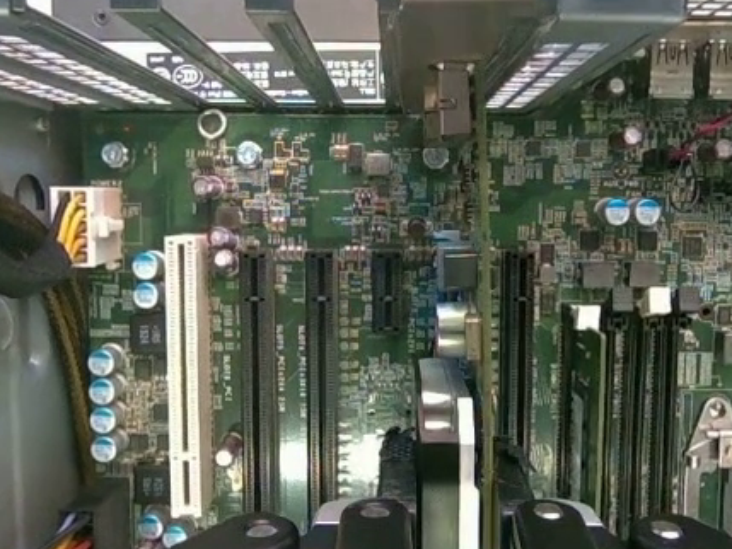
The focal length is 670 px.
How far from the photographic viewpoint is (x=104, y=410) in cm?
21.5

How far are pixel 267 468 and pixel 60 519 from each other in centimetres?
6.0

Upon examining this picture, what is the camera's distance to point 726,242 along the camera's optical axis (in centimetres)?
20.8

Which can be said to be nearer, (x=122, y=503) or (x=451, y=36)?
(x=451, y=36)

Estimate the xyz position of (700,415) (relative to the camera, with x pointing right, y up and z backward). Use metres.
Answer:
(0.110, -0.046, -0.213)

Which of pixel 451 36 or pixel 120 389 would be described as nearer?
pixel 451 36

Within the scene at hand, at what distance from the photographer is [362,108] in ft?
0.68

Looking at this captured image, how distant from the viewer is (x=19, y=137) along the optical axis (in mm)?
194

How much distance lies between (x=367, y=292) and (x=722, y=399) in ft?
0.40

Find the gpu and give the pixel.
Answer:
(446, 491)

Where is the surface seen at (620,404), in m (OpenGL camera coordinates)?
(0.082, -0.042, -0.214)

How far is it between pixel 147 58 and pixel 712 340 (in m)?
0.18

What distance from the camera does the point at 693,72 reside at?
7.50 inches

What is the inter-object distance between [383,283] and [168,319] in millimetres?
66

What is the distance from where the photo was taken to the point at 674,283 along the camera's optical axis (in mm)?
210

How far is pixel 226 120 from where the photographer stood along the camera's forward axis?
0.21 m

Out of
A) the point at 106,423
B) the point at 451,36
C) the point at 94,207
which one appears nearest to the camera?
the point at 451,36

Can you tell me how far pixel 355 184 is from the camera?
212 millimetres

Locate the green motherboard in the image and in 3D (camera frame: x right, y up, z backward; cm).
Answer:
(366, 346), at (0.0, -2.3, -21.7)
